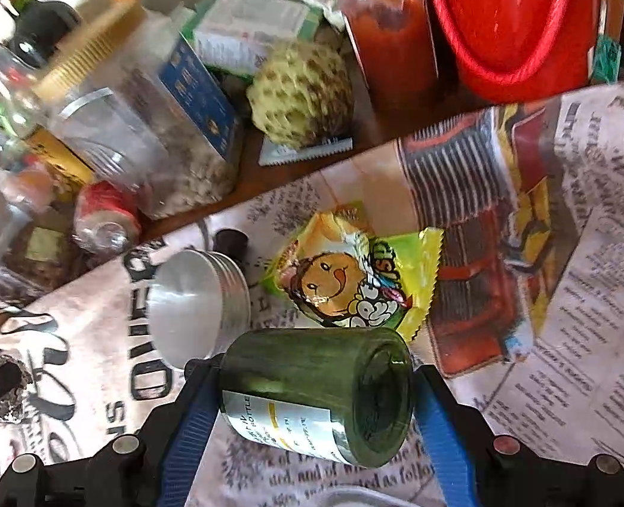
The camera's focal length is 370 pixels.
camera range to the spot at pixel [372, 48]	8 in
larger camera distance the spot at pixel [203, 346] or the spot at pixel [123, 211]	The spot at pixel [123, 211]
closest between the spot at pixel [220, 150] and the spot at pixel [156, 55]	The spot at pixel [156, 55]
depth to the spot at pixel [553, 123]	7 in
the spot at pixel [156, 132] distance from lens	8 in
measured distance the spot at pixel [203, 346] to the spot at pixel [156, 132]	5 in
